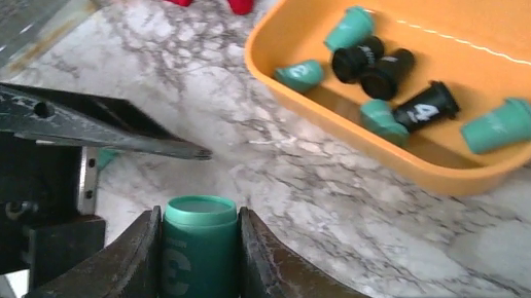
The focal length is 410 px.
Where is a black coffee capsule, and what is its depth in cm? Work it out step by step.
Location: (351, 62)
Endpoints: (335, 74), (377, 37)
Size in the image = sqrt((377 - 335)^2 + (74 - 37)^2) = 56 px
Real size: about 4.8 cm
Distance from the camera = focal length * real size / size in the image = 410 * 4.8 / 56 = 35.1 cm
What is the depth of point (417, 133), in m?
0.338
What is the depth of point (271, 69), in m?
0.403
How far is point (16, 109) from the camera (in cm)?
18.2
